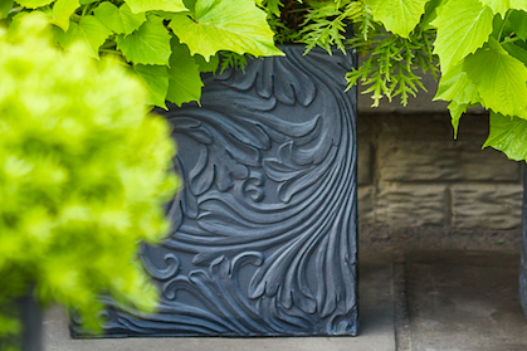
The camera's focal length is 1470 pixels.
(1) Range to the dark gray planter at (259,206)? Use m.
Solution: 2.089 metres
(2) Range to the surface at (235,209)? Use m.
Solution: 2.088 metres
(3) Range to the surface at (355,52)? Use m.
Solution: 2.084 metres
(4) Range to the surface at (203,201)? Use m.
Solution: 2.085 metres
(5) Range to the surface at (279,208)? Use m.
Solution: 2.090 metres
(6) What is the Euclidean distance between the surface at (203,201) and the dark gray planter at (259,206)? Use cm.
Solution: 8.0 centimetres
